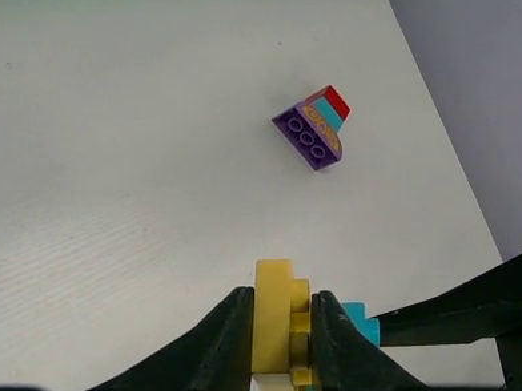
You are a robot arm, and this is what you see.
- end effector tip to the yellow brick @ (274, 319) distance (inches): 0.5
